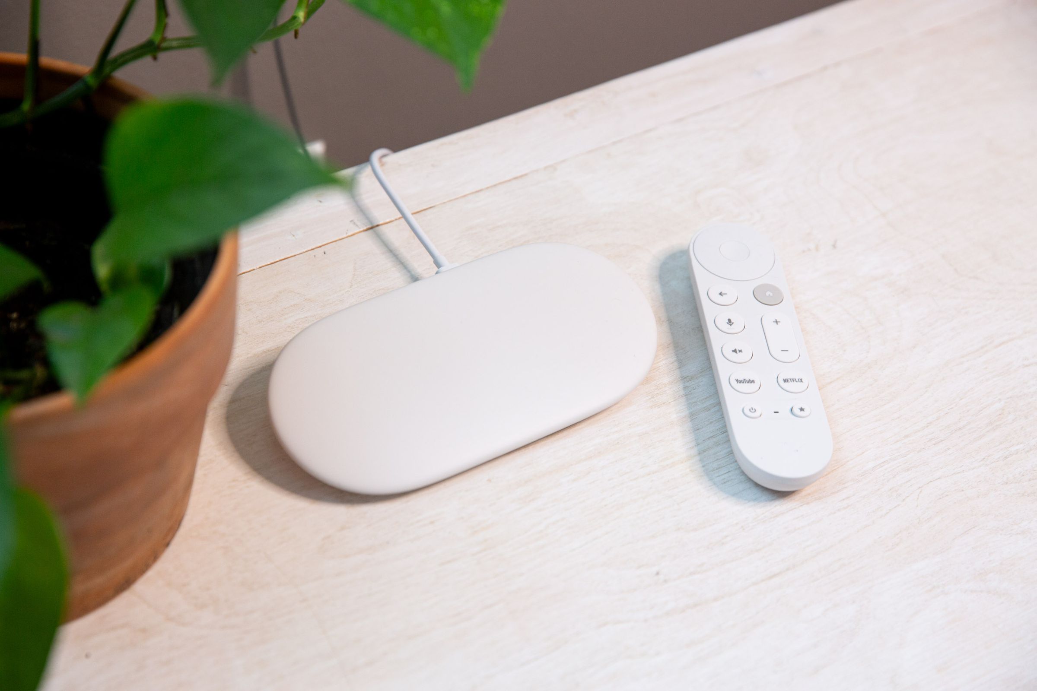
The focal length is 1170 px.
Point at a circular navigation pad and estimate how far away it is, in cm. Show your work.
Position in the image: (733, 251)
Opposite edges: (694, 242), (774, 261)
Size in the image = sqrt((774 - 694)^2 + (261 - 242)^2) = 82 px
Physical size: about 3.8 cm
Depth = focal length * physical size / size in the image = 1170 * 3.8 / 82 = 54.2 cm
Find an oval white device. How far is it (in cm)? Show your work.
Position in the image: (462, 368)
Opposite edges: (275, 430), (648, 305)
Size in the image = sqrt((648 - 275)^2 + (430 - 305)^2) = 393 px
Physical size: about 16.2 cm
Depth = focal length * physical size / size in the image = 1170 * 16.2 / 393 = 48.2 cm
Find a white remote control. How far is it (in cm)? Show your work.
Position in the image: (758, 357)
Opposite edges: (719, 223), (797, 488)
Size in the image = sqrt((797 - 719)^2 + (488 - 223)^2) = 276 px
Physical size: about 11.9 cm
Depth = focal length * physical size / size in the image = 1170 * 11.9 / 276 = 50.4 cm
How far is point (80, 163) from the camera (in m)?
0.413
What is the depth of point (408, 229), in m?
0.554
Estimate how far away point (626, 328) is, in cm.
50.1
